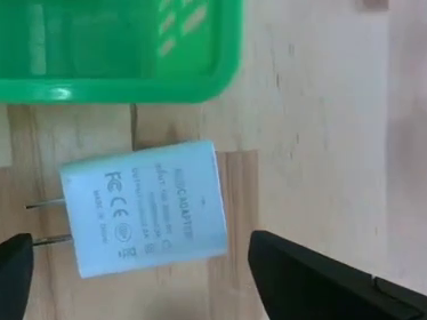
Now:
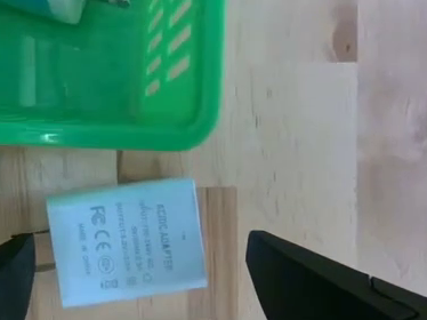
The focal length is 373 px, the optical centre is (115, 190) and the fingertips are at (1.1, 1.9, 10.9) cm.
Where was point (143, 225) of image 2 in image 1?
[161, 190]
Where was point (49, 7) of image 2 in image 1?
out of view
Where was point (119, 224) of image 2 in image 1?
[136, 190]
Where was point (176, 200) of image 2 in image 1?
[194, 165]
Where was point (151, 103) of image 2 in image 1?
[165, 62]
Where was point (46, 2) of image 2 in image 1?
out of view
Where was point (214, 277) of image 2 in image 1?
[234, 245]
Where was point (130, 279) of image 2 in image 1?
[149, 246]
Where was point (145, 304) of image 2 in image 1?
[164, 272]
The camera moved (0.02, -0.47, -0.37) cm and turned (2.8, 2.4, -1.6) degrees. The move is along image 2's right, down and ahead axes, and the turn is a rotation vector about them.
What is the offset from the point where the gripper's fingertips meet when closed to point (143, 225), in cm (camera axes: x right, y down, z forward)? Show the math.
Match in image 1: (161, 190)
Lens distortion: small
Without the rotation = (161, 190) rotated by (-2.8, -2.4, 1.6) degrees = (145, 209)
Shift in y = 209 - 225 = -16 px
Pixels from centre = 209 - 190 = 19 px
Depth = (focal length · move down - pixels from centre · move ahead) / shift = (373 · (-0.47) - 19 · (-0.37)) / (-16) = (-175.31 - (-7.03)) / (-16) = -168.28 / (-16) = 10.5 cm
Right of the camera = (x - centre x) · depth / focal length = (143 - 115) · 10.5 / 373 = 0.8 cm
Down from the camera = (y - centre y) · depth / focal length = (225 - 190) · 10.5 / 373 = 1.0 cm
From the fingertips = (right, down, depth) - fingertips = (0.8, 1.0, 10.5) - (1.1, 1.9, 10.9) = (-0.3, -0.9, -0.4) cm
Between the fingers? yes
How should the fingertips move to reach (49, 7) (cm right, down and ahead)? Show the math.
Match in image 1: out of view, so can't triangulate
Depth ≈ 11.3 cm
Right of the camera = (x - centre x) · depth / focal length = (49 - 115) · 11.3 / 373 = -2.0 cm
Down from the camera = (y - centre y) · depth / focal length = (7 - 190) · 11.3 / 373 = -5.5 cm
From the fingertips = (right, down, depth) - fingertips = (-2.0, -5.5, 11.3) - (1.1, 1.9, 10.9) = (-3.1, -7.4, 0.4) cm
Between the fingers? no
